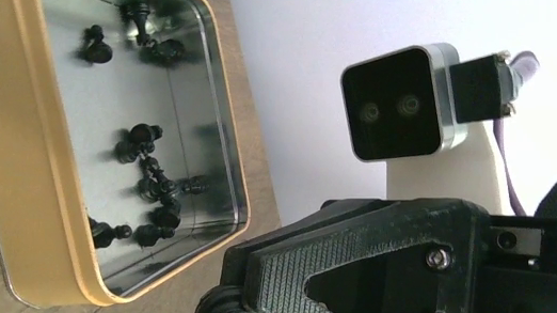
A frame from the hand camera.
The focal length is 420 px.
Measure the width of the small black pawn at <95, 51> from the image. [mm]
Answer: ~17 mm
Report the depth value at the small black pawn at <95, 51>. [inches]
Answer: ~10.4 in
